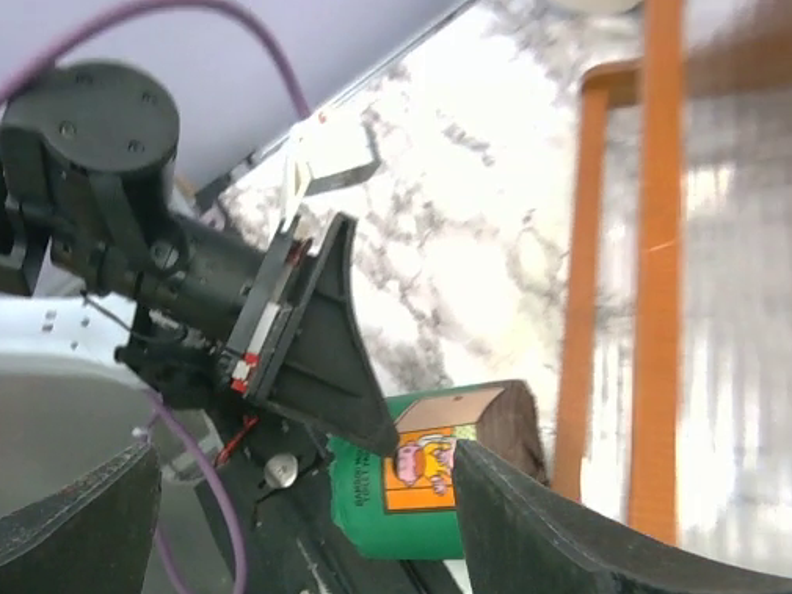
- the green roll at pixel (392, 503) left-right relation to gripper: right
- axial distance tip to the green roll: 9 centimetres
